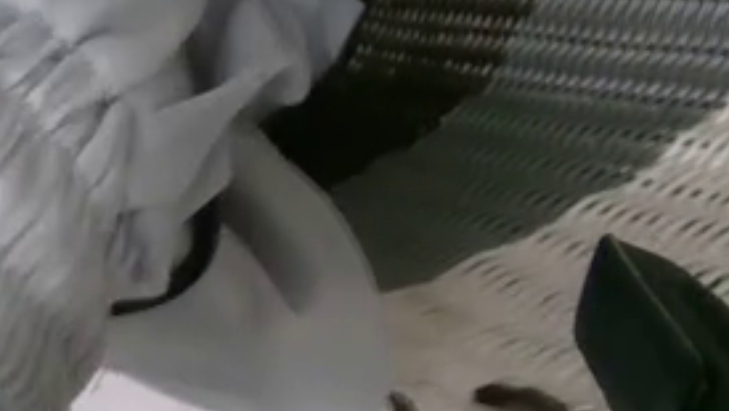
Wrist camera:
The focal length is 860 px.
Query: The point at 558,80 or the point at 417,399: which one is farther away from the camera?
Result: point at 558,80
Query: I need the actual distance from the point at 436,75 to the point at 417,399, not the on-screen one. (in inches) Digits only.
Result: 15.5
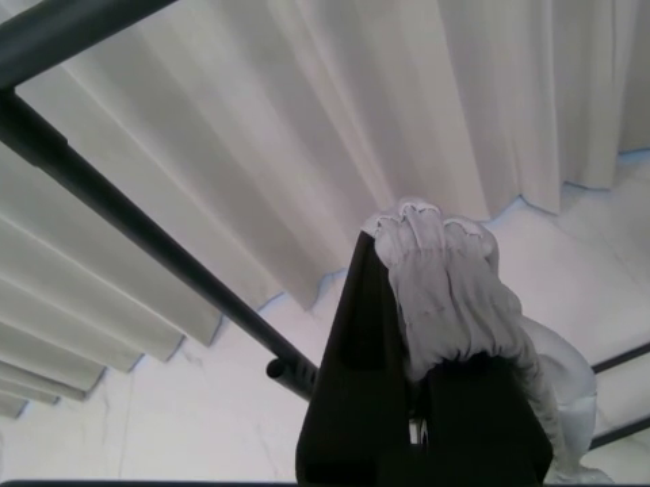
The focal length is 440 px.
Query: The point at 274,315 or the point at 473,163: which one is farther away from the camera?
Result: point at 274,315
Query: I need the actual distance from the point at 274,315 to the point at 473,163, not the on-screen one. (in inches) Digits only.
Result: 31.8
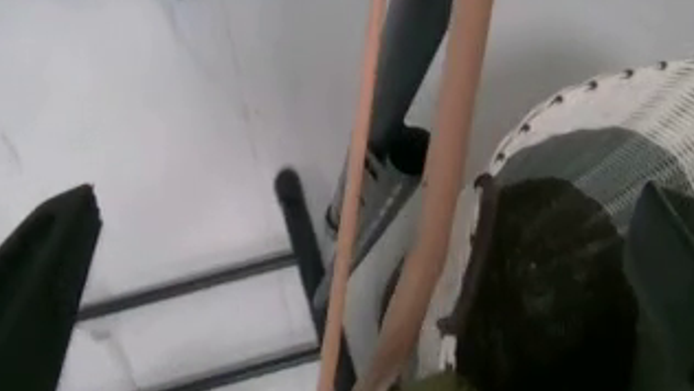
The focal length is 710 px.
Query: I need the actual distance from the point at 198,77 to the point at 482,345, not the on-screen one. (in inches) Digits only.
Result: 23.6
